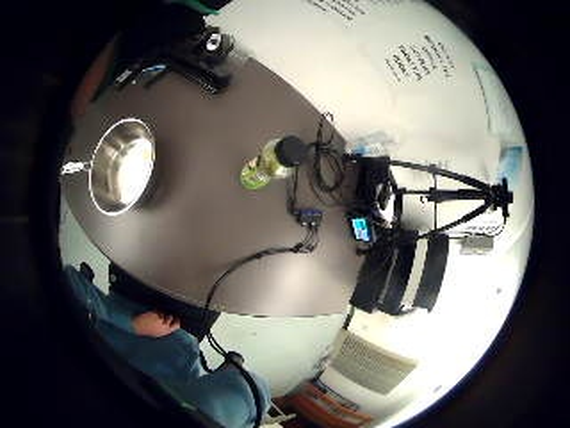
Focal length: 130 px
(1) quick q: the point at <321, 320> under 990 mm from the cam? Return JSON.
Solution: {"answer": false}
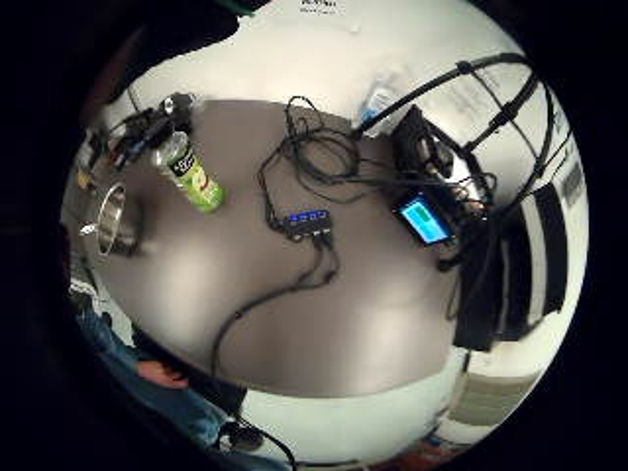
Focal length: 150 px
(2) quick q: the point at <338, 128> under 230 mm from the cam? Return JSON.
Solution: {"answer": false}
